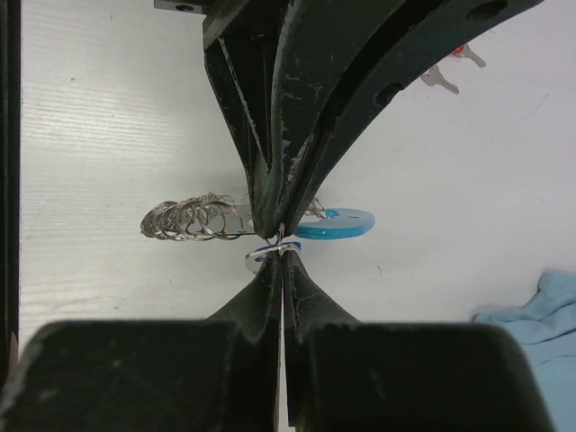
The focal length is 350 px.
Which side of the light-blue cloth located at (543, 326) do I nudge, left or right, so it ends up farther from the middle of the image? -> Left
In the camera image, does the silver key located at (433, 76) fail to be on the gripper's right? -> No
